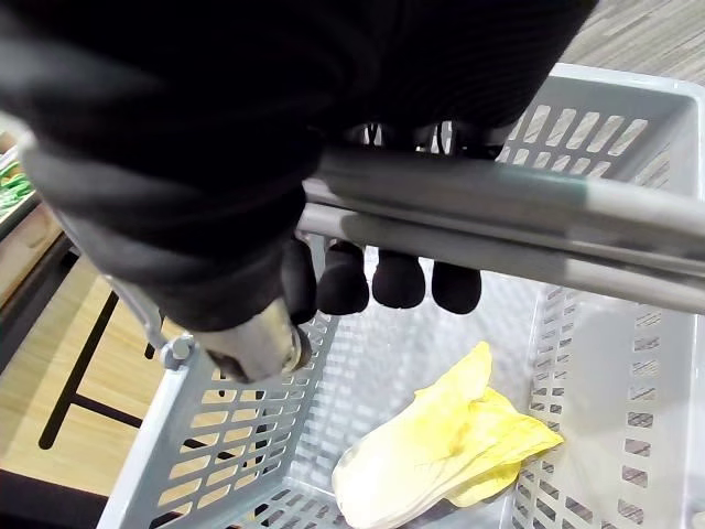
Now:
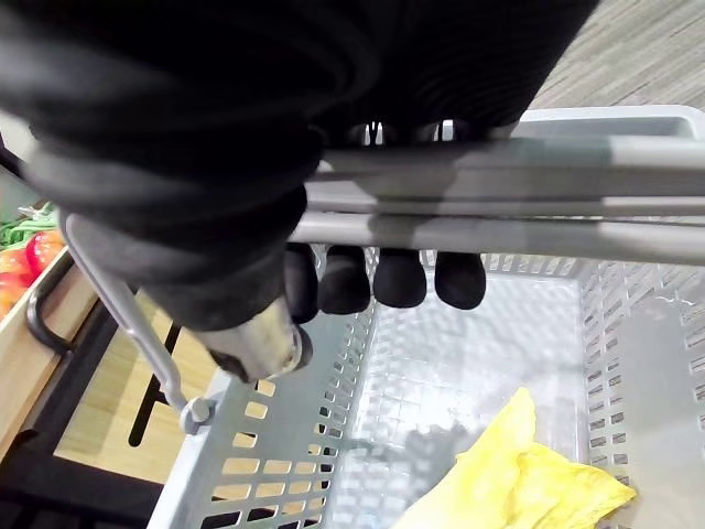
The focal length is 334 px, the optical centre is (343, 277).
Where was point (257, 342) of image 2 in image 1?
on the gripper
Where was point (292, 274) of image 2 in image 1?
on the gripper
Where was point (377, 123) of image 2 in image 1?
on the gripper
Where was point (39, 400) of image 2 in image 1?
out of view
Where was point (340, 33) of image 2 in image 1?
on the gripper
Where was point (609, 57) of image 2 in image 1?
hidden
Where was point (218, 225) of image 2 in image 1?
on the gripper
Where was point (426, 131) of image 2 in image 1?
on the gripper
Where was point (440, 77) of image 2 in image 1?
on the gripper
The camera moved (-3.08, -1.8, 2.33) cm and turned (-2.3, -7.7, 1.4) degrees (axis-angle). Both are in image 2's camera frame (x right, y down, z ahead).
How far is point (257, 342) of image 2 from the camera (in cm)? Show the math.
Same point in image 1: it moves with the camera, so can't triangulate
Estimated depth ~ 7.9 cm
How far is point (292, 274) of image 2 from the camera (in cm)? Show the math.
Same point in image 1: it moves with the camera, so can't triangulate
Estimated depth ~ 11.0 cm
